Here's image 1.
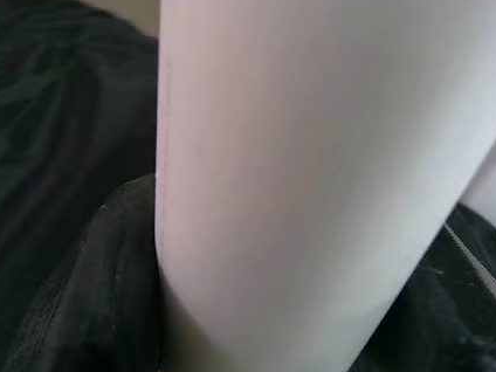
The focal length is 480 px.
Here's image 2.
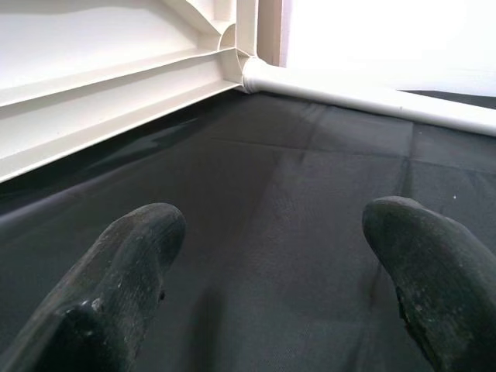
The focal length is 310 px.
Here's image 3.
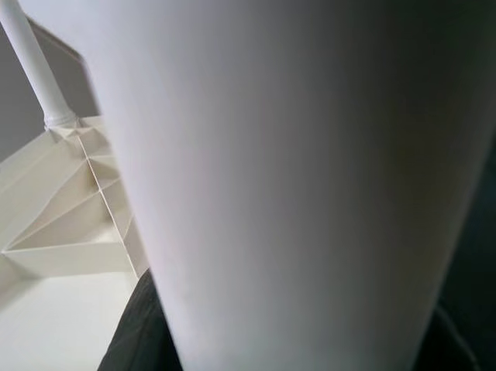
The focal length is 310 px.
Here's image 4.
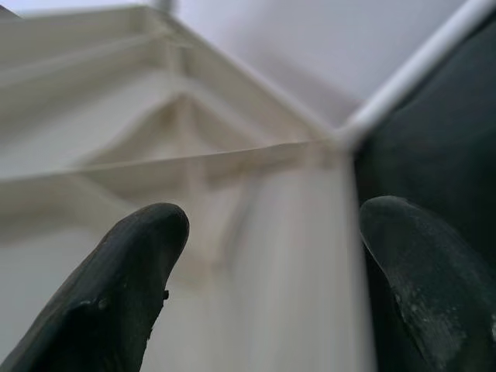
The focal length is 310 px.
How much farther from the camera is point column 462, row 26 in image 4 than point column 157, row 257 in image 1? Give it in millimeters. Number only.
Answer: 304
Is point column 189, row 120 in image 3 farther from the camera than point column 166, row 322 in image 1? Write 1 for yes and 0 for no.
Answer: 0
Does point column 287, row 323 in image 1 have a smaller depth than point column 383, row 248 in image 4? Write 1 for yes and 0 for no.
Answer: 1
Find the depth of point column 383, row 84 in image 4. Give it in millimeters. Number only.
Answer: 521
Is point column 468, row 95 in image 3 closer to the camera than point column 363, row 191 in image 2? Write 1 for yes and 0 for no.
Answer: 1
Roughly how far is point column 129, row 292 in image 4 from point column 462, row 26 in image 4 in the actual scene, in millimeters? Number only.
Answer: 462
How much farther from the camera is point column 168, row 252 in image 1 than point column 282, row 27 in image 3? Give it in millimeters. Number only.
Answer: 21
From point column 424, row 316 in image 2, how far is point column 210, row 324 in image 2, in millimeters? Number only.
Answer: 116
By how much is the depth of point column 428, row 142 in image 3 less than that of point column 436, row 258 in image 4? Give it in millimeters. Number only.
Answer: 20
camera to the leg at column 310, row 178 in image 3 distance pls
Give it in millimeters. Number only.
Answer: 48
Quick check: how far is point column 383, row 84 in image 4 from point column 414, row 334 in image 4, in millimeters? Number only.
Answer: 526
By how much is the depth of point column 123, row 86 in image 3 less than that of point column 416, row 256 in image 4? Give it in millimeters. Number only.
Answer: 22
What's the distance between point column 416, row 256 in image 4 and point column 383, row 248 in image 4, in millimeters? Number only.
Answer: 13
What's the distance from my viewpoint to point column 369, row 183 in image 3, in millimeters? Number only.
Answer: 49
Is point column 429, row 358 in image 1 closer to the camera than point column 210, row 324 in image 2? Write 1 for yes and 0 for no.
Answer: 1
